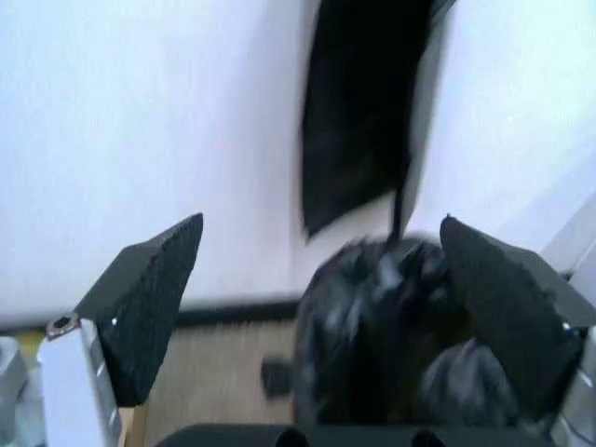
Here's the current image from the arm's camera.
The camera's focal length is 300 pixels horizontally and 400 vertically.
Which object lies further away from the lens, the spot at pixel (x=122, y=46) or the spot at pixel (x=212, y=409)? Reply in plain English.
It would be the spot at pixel (x=212, y=409).
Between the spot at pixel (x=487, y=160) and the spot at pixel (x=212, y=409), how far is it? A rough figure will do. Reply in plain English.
About 539 mm.
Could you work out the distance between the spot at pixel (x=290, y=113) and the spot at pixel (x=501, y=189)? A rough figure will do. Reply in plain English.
Close to 417 mm.
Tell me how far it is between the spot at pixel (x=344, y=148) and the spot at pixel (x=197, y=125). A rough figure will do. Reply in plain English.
About 184 mm apart.
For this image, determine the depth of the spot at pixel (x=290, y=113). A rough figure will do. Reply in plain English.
I'd estimate 394 mm.
